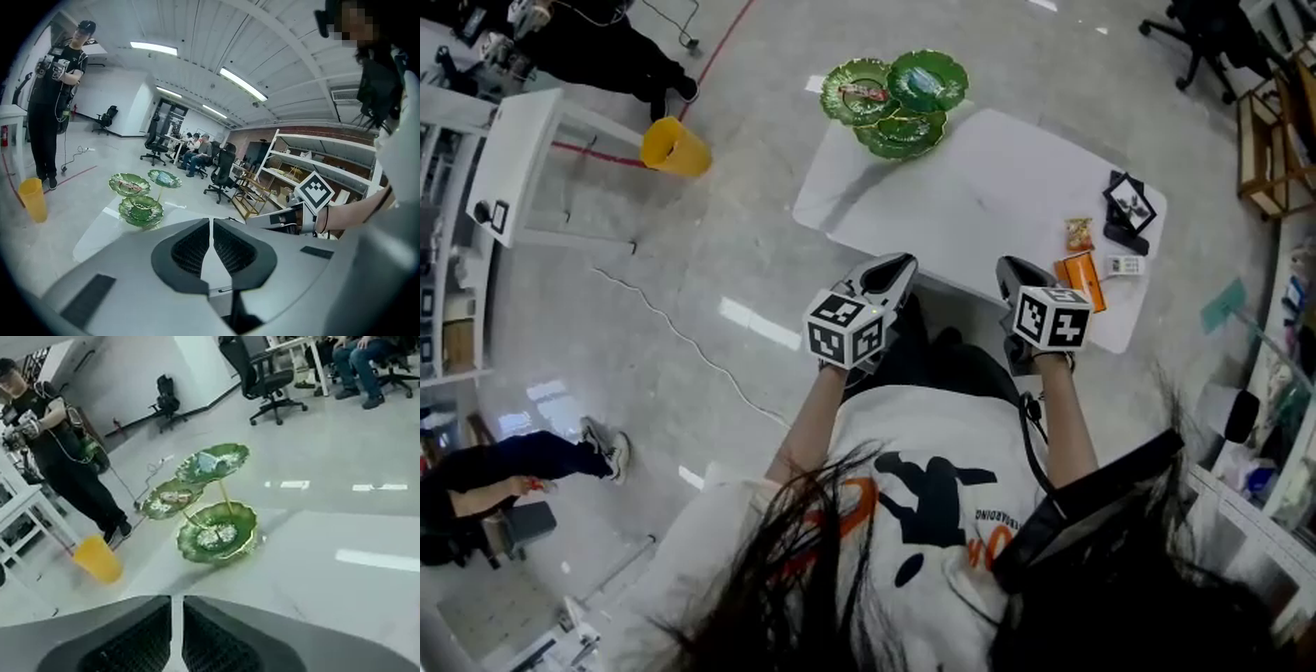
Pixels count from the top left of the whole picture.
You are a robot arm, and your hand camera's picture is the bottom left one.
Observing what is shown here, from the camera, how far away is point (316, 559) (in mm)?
472

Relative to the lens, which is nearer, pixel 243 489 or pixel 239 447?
pixel 239 447

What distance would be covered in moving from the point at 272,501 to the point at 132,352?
476.8 centimetres

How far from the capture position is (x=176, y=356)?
3.75m

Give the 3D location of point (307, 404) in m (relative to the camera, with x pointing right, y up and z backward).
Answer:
(1.187, 1.160, -2.351)

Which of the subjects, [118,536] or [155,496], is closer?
[155,496]

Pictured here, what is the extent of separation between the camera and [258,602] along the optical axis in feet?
1.48

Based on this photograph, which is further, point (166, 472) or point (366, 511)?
point (166, 472)

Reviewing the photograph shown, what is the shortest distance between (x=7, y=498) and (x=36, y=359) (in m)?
4.82

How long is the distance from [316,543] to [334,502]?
78.7cm

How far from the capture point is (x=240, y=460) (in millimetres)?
425

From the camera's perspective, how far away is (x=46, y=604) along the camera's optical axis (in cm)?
116.2

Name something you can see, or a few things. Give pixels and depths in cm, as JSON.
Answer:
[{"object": "stand", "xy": [209, 512], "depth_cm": 72.0}]

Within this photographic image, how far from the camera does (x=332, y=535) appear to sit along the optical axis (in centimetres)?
50.0

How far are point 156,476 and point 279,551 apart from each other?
213.0 centimetres

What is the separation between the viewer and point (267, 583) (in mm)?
478

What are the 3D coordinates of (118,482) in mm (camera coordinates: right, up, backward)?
(-1333, 307, -2935)

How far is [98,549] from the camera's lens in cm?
123.1
